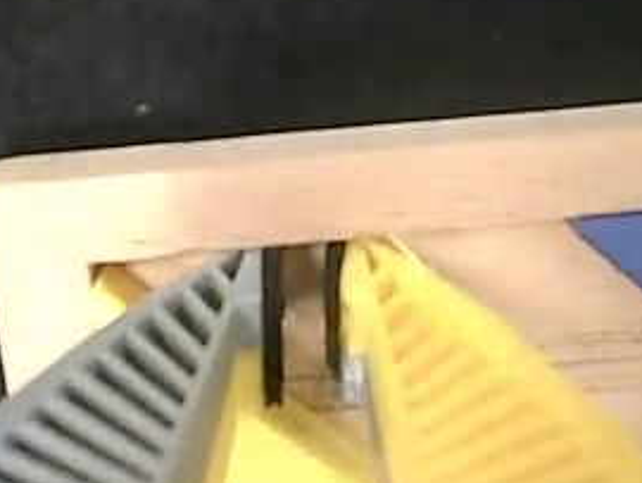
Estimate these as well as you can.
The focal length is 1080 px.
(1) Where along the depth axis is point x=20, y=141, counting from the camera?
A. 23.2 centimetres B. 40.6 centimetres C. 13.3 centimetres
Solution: C. 13.3 centimetres
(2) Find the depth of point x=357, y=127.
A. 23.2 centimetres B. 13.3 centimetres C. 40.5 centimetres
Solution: B. 13.3 centimetres
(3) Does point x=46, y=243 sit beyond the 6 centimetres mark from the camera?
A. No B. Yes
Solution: B. Yes
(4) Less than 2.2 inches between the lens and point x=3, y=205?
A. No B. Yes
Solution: A. No
